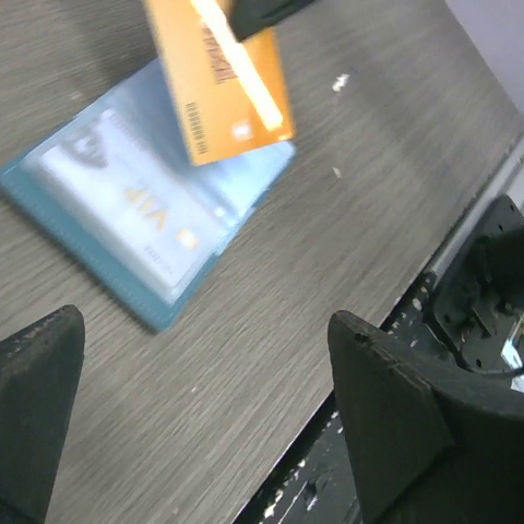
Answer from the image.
The horizontal offset in the image from the tool tip to the glossy orange barcode card located at column 219, row 82 is 0.6 centimetres right.
Moving straight along its axis, the tool tip reaches the level of the glossy orange barcode card located at column 219, row 82 after 13.1 centimetres.
